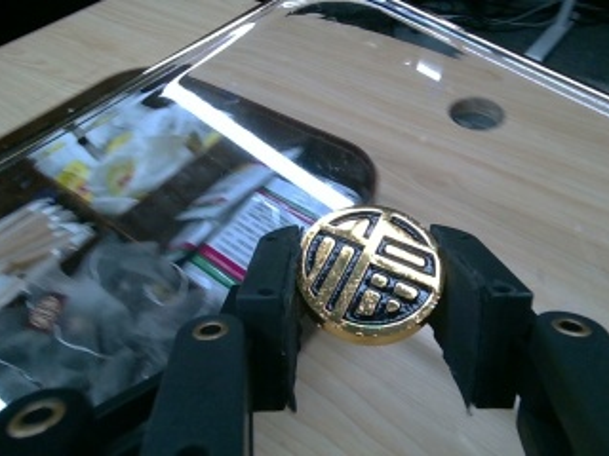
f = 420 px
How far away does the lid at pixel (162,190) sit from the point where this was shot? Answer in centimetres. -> 27 cm
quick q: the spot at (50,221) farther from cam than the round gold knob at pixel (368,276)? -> yes
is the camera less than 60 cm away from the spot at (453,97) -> yes
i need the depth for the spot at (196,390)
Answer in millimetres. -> 56 mm
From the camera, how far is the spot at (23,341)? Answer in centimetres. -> 21 cm
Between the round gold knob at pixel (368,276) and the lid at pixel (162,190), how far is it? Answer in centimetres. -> 21 cm
